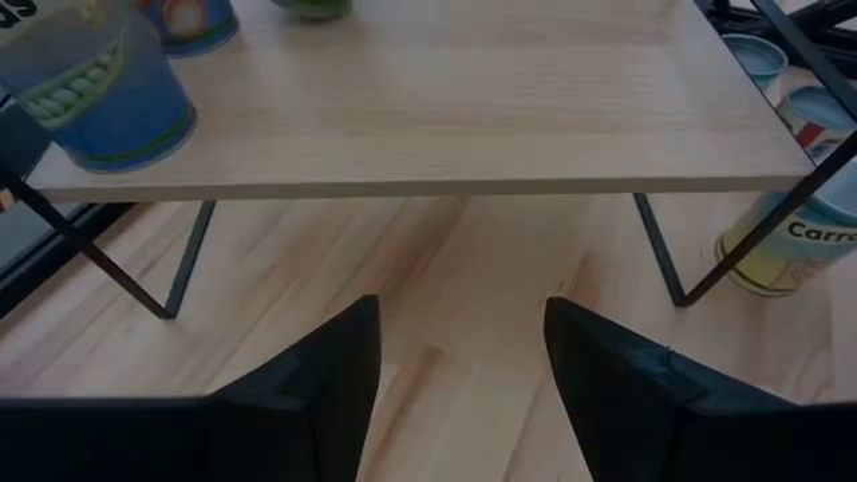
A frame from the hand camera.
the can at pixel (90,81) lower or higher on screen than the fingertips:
higher
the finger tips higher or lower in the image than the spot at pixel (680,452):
higher
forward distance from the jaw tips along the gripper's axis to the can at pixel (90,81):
10.1 cm
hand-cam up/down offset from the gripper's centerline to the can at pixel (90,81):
up by 5.9 cm
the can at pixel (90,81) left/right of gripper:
left
